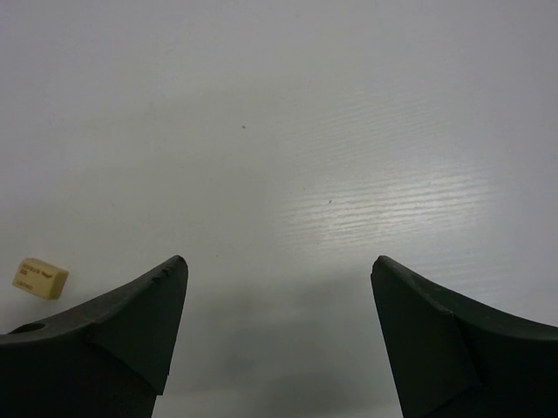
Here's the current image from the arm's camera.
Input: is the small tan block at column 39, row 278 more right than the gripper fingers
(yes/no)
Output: No.
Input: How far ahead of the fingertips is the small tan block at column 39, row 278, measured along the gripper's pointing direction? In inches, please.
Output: Close to 1.9 in.
